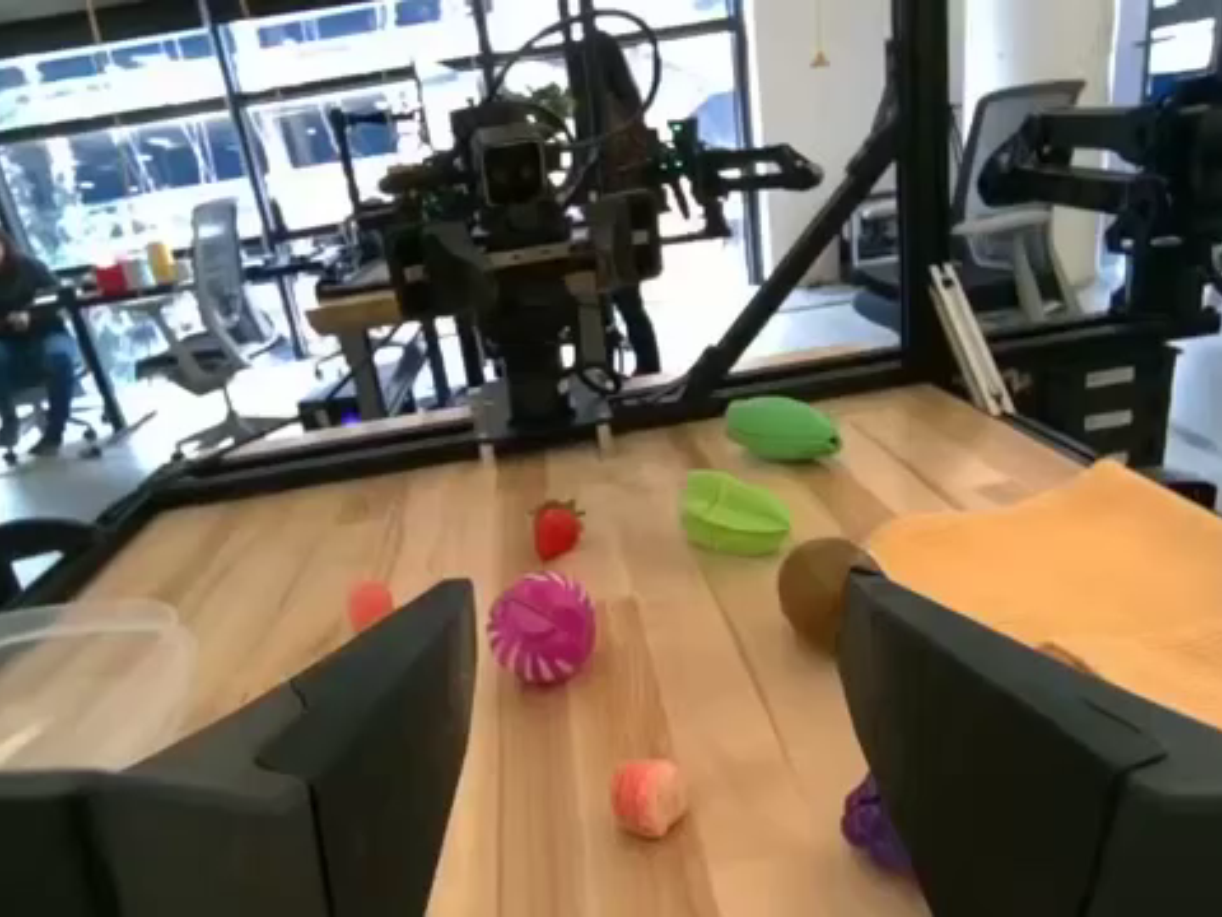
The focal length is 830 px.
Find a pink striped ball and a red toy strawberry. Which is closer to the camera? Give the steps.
Pink striped ball: at (540, 627), depth ≈ 40.2 cm
Red toy strawberry: at (556, 523), depth ≈ 55.0 cm
Compare the depths: 40.2 < 55.0
Answer: pink striped ball
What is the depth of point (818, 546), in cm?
41.3
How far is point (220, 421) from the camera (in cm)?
372.6
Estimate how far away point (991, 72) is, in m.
3.738
